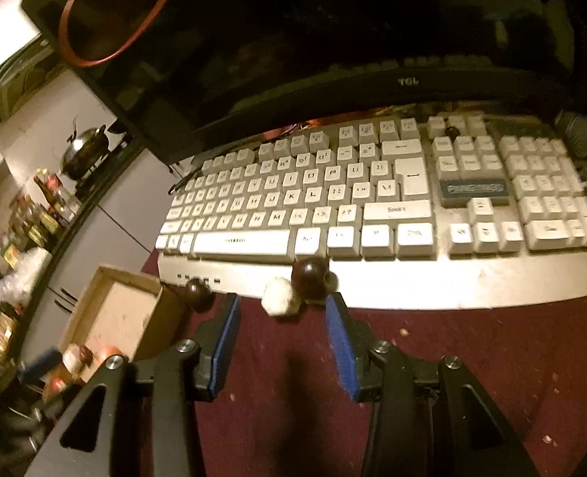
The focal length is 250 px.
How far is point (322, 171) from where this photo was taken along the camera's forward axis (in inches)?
7.82

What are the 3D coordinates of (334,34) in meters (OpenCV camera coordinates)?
(0.035, -0.164, 0.148)

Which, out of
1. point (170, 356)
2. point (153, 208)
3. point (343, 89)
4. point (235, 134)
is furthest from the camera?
point (153, 208)

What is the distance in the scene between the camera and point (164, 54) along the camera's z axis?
178 millimetres

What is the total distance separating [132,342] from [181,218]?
0.495ft

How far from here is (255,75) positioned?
198mm

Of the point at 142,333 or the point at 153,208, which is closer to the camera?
the point at 142,333

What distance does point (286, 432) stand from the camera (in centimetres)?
11.5

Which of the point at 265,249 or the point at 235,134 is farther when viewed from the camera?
the point at 235,134

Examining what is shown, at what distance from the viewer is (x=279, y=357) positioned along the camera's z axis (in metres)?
0.15

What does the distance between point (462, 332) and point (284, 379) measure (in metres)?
0.11

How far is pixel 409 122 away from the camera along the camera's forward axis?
6.90 inches

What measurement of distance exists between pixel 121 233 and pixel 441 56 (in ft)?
3.53

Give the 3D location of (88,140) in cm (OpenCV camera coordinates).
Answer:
(-90.4, -43.7, 75.2)

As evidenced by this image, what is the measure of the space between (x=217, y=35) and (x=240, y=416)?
1.006ft

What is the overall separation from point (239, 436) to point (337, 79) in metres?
0.29

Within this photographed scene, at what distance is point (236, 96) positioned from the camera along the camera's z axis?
22.4 cm

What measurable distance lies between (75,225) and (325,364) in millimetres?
972

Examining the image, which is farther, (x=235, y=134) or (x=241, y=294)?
(x=235, y=134)

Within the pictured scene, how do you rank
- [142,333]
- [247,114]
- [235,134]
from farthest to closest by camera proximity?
1. [235,134]
2. [247,114]
3. [142,333]

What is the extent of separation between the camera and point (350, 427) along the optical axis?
105 mm

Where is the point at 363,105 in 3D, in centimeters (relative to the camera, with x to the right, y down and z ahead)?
(6.7, -12.5, 20.4)

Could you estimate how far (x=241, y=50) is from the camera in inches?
6.85
